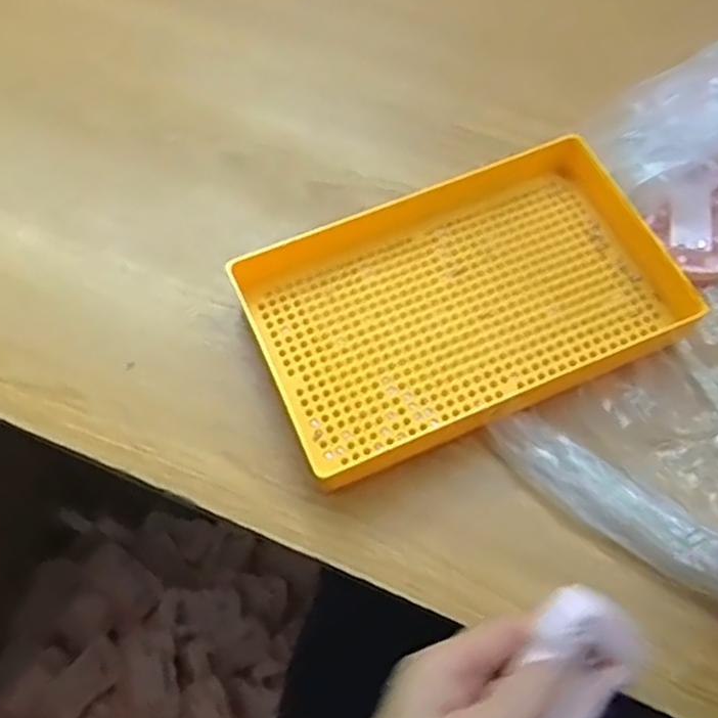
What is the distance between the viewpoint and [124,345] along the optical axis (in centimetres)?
51.2

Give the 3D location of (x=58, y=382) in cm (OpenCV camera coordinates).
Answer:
(-18.4, 1.4, 49.7)

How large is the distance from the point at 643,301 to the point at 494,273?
0.09 meters

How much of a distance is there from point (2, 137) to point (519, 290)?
38.7 centimetres

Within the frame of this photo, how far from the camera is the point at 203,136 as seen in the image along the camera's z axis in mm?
581

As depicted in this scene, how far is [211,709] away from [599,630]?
0.58m

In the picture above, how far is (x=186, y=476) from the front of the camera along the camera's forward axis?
467 millimetres

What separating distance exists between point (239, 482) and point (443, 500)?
0.12 meters

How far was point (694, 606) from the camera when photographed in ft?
1.42

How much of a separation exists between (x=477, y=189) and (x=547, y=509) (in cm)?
21.8

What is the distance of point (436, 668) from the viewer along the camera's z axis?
36.9cm

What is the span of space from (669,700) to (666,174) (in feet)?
1.00

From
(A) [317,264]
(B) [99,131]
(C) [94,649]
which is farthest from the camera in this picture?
(C) [94,649]

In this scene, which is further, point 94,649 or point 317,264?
point 94,649

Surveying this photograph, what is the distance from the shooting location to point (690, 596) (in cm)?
43.4

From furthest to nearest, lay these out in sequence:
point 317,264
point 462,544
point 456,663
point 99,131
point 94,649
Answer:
point 94,649, point 99,131, point 317,264, point 462,544, point 456,663

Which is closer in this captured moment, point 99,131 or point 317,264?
point 317,264

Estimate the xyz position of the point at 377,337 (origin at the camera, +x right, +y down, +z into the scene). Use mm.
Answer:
(12, -13, 496)

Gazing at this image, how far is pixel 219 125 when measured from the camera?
1.924 feet

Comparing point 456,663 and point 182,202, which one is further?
point 182,202

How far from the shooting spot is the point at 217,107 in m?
0.59

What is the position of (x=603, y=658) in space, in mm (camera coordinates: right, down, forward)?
(115, 140, 383)

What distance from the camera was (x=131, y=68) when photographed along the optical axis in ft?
2.01
